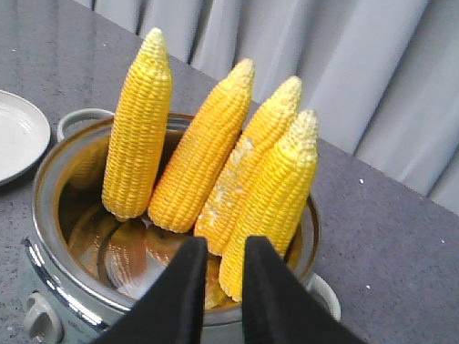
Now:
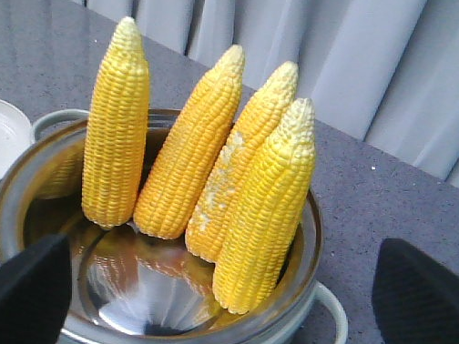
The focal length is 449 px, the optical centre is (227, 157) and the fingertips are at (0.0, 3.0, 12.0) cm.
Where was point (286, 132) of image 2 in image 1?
[293, 138]
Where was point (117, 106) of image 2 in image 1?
[142, 107]
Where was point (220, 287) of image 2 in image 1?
[227, 276]
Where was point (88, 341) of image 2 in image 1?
[117, 305]
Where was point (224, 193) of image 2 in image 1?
[232, 192]
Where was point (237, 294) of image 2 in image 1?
[241, 283]
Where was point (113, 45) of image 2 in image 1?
[142, 52]
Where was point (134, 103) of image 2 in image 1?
[158, 106]
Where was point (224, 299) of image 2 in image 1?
[229, 288]
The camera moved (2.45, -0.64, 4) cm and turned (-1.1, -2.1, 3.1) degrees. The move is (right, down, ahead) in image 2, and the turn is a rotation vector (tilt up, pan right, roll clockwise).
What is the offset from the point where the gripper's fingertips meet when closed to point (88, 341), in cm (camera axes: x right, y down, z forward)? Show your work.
In image 1: (117, 305)
Lens distortion: small
Corrected for the turn = (117, 305) rotated by (1.1, 2.1, -3.1) degrees = (143, 300)
Parallax in x = 143 - 88 = 55 px
Pixels from centre = 143 - 227 = -84 px
Depth = (focal length * move right - pixels from centre * move ahead) / parallax = (449 * 2.45 - (-84) * 4) / 55 = (1100.05 - (-336)) / 55 = 1436.05 / 55 = 26.1 cm
Right of the camera = (x - centre x) * depth / focal length = (88 - 227) * 26.1 / 449 = -8.1 cm
Down from the camera = (y - centre y) * depth / focal length = (341 - 157) * 26.1 / 449 = 10.7 cm
From the fingertips = (right, down, depth) - fingertips = (-8.1, 10.7, 26.1) - (0.0, 3.0, 12.0) = (-8.1, 7.7, 14.1) cm
Between the fingers? no
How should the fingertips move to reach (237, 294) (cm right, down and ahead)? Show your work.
In image 1: (241, 283)
Lens distortion: small
Corrected for the turn = (241, 283) rotated by (1.1, 2.1, -3.1) degrees = (264, 273)
Parallax in x = 264 - 237 = 27 px
Pixels from centre = 264 - 227 = 37 px
Depth = (focal length * move right - pixels from centre * move ahead) / parallax = (449 * 2.45 - 37 * 4) / 27 = (1100.05 - 148) / 27 = 952.05 / 27 = 35.3 cm
Right of the camera = (x - centre x) * depth / focal length = (237 - 227) * 35.3 / 449 = 0.8 cm
Down from the camera = (y - centre y) * depth / focal length = (294 - 157) * 35.3 / 449 = 10.8 cm
From the fingertips = (right, down, depth) - fingertips = (0.8, 10.8, 35.3) - (0.0, 3.0, 12.0) = (0.8, 7.8, 23.3) cm
Between the fingers? no
